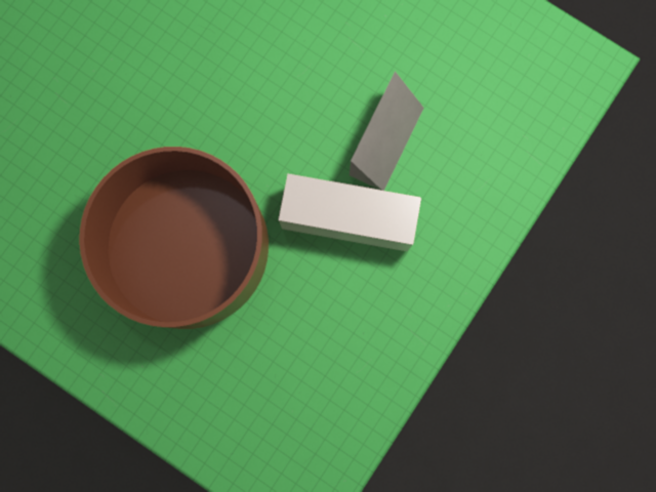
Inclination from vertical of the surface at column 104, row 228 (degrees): 0
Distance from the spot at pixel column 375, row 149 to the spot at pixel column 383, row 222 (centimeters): 7
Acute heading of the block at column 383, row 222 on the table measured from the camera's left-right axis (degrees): 10
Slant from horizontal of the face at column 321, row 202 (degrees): 0
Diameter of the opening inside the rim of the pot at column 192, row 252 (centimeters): 14
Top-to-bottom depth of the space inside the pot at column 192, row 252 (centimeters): 7
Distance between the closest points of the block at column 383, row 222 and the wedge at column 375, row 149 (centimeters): 1
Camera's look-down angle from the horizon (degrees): 82
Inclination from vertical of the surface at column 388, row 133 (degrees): 32
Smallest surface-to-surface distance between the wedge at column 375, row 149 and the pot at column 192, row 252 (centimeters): 9
